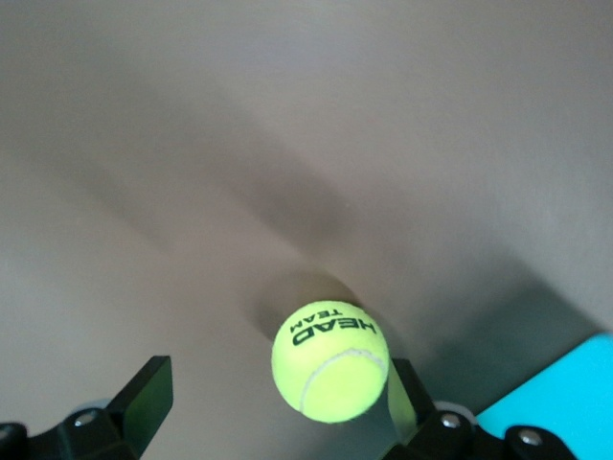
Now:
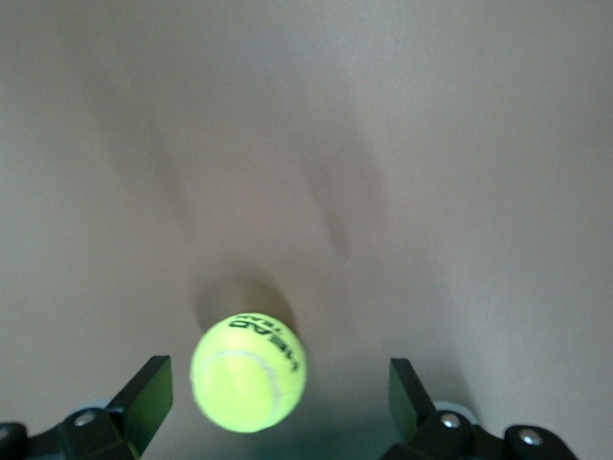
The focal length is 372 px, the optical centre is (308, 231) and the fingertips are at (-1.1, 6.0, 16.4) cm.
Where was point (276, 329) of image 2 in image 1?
[334, 313]
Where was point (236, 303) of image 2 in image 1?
[289, 301]
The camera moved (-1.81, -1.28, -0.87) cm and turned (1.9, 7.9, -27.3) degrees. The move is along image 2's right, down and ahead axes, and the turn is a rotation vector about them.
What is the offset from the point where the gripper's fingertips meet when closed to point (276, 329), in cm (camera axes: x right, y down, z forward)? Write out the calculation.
Same point in image 1: (334, 313)
Lens distortion: small
Without the rotation = (334, 313) rotated by (-1.9, -7.9, 27.3) degrees = (240, 317)
Disparity in x = 240 - 276 = -36 px
Pixels from centre = 240 - 308 = -68 px
Depth = (focal length · move right - pixels from centre · move ahead) / disparity = (372 · (-1.81) - (-68) · (-0.87)) / (-36) = (-673.32 - 59.16) / (-36) = -732.48 / (-36) = 20.3 cm
Right of the camera = (x - centre x) · depth / focal length = (276 - 308) · 20.3 / 372 = -1.7 cm
Down from the camera = (y - centre y) · depth / focal length = (329 - 231) · 20.3 / 372 = 5.3 cm
Offset = (right, down, depth) - fingertips = (-1.7, 5.3, 20.3) - (-1.1, 6.0, 16.4) = (-0.6, -0.7, 3.9) cm
Between the fingers? no
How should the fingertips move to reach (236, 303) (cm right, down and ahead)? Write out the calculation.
Same point in image 1: (289, 301)
Lens distortion: small
Without the rotation = (289, 301) rotated by (-1.9, -7.9, 27.3) degrees = (204, 286)
Disparity in x = 204 - 236 = -32 px
Pixels from centre = 204 - 308 = -104 px
Depth = (focal length · move right - pixels from centre · move ahead) / disparity = (372 · (-1.81) - (-104) · (-0.87)) / (-32) = (-673.32 - 90.48) / (-32) = -763.8 / (-32) = 23.9 cm
Right of the camera = (x - centre x) · depth / focal length = (236 - 308) · 23.9 / 372 = -4.6 cm
Down from the camera = (y - centre y) · depth / focal length = (303 - 231) · 23.9 / 372 = 4.6 cm
Offset = (right, down, depth) - fingertips = (-4.6, 4.6, 23.9) - (-1.1, 6.0, 16.4) = (-3.5, -1.4, 7.5) cm
Between the fingers? no
